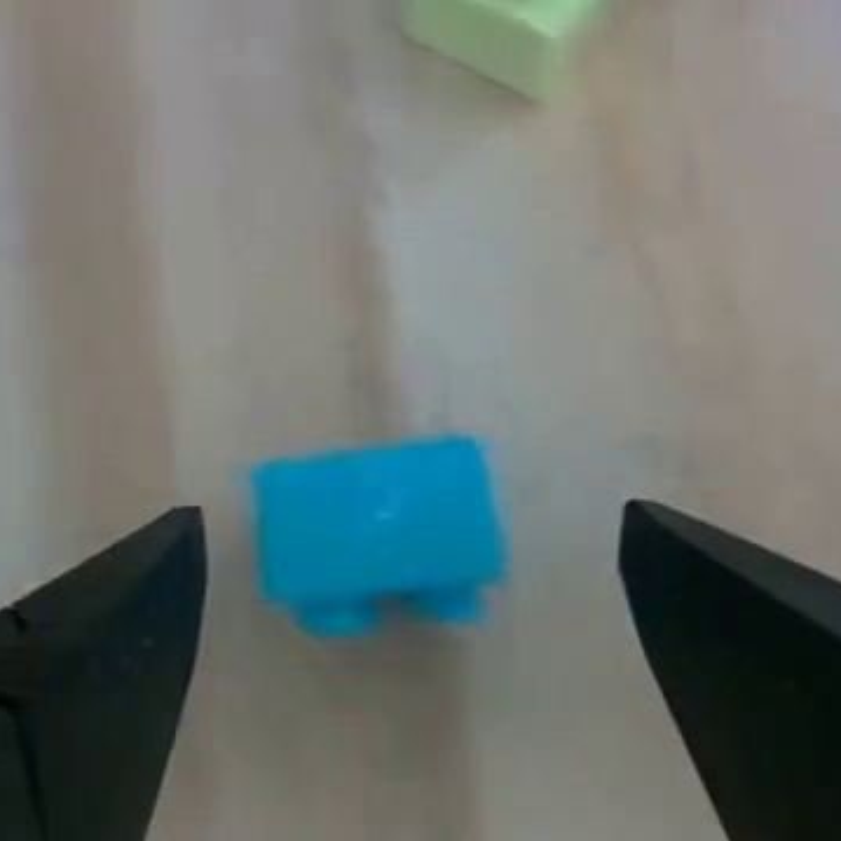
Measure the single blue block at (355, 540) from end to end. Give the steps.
Physical size ≈ 3.3 cm
Edges: (256, 553), (498, 522)
Size in the image = sqrt((498 - 256)^2 + (553 - 522)^2) = 244 px
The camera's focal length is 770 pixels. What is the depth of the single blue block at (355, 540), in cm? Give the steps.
Depth = focal length * physical size / size in the image = 770 * 3.3 / 244 = 10.4 cm
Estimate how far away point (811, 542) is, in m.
0.126
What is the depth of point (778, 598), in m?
0.075
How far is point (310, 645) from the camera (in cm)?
13.2
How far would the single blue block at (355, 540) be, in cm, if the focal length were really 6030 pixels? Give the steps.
Depth = focal length * physical size / size in the image = 6030 * 3.3 / 244 = 81.6 cm
